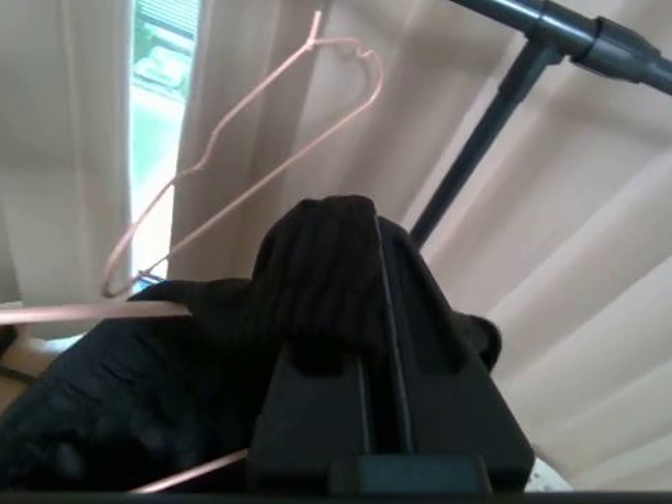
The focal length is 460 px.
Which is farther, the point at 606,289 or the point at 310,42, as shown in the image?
the point at 606,289

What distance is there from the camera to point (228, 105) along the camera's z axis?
2.024 ft

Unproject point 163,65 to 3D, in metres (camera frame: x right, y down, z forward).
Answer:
(-0.226, -0.245, 0.582)

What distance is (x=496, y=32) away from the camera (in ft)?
1.614

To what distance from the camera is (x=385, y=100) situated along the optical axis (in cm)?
57.7

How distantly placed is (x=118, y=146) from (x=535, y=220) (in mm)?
646

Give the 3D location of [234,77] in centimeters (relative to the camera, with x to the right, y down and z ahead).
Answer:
(-13.1, -22.5, 57.8)

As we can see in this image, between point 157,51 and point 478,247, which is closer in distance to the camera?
point 157,51

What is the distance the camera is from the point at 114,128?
2.063ft

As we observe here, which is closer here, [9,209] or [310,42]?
[310,42]

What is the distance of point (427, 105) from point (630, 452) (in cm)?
107.8

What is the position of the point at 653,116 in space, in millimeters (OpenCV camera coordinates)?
(382, -163, 547)

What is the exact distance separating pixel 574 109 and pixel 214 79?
17.88 inches

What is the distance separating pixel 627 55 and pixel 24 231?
0.984 meters

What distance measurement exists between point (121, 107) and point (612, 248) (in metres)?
0.771

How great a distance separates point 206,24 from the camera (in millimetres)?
524

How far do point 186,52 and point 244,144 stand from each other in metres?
0.150

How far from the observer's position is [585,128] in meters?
0.575

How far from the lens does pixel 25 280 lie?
0.996 m

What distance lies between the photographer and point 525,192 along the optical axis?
67.6cm

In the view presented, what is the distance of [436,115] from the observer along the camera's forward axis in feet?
1.922
